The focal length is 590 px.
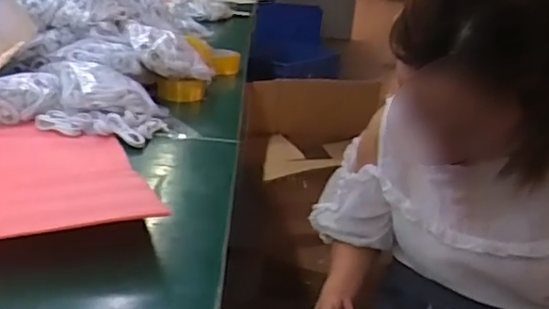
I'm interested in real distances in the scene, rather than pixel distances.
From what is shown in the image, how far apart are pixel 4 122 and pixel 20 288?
37.5 cm

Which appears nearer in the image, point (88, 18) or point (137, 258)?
point (137, 258)

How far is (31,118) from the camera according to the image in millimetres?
1081

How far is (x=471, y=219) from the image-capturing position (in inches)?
33.63

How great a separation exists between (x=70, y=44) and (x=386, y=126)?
2.432ft

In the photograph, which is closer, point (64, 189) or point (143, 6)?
point (64, 189)

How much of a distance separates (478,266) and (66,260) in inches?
23.18

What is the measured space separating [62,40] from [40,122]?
0.275 m

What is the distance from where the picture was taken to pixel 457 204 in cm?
85.8

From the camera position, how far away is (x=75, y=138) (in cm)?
104.6

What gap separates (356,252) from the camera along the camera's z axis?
1031 mm

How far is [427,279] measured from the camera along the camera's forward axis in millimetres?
881

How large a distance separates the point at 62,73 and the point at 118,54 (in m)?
0.141

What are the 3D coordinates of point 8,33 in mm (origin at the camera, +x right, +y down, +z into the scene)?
(-527, -241, 1122)

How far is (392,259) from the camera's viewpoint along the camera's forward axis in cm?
105.0

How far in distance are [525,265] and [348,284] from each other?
0.262 m

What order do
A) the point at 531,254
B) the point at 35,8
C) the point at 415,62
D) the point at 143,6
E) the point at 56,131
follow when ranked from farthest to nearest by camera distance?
the point at 143,6, the point at 35,8, the point at 56,131, the point at 531,254, the point at 415,62

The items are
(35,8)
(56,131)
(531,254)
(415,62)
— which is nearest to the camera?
(415,62)

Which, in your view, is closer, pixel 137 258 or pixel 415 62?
pixel 415 62

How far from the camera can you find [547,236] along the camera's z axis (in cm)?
80.9

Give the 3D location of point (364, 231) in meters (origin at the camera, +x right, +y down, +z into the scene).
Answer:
(0.147, 0.127, 0.988)

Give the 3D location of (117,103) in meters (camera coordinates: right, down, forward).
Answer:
(-0.303, -0.099, 1.107)

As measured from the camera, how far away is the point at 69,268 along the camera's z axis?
831mm
